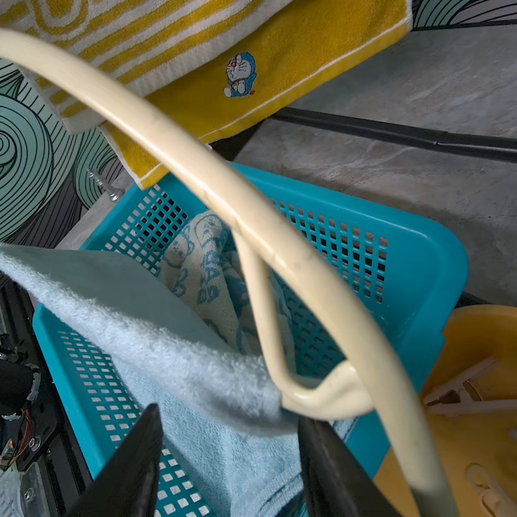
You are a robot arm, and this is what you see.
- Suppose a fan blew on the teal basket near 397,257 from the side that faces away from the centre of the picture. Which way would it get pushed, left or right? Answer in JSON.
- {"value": "left"}
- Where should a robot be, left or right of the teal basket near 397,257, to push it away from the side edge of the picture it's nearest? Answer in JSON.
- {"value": "right"}
